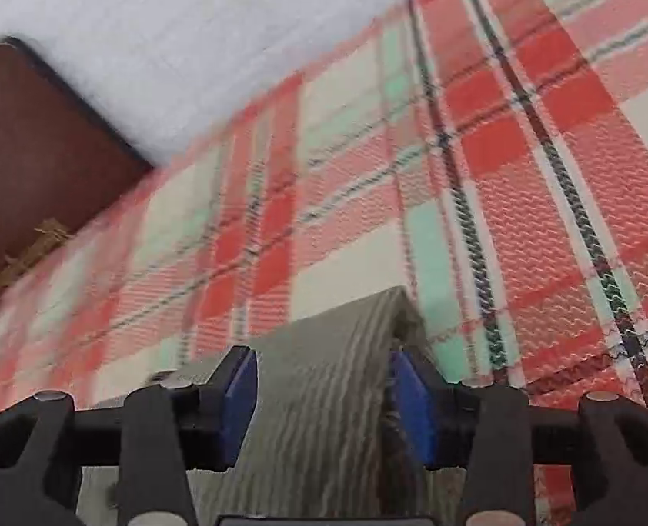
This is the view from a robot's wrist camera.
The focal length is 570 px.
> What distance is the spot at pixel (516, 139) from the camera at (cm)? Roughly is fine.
about 27 cm
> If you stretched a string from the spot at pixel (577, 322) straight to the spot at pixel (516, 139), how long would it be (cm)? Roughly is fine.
about 11 cm
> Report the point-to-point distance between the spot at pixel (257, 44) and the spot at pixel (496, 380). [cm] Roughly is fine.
about 44 cm
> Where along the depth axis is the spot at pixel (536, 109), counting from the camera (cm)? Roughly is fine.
about 27 cm
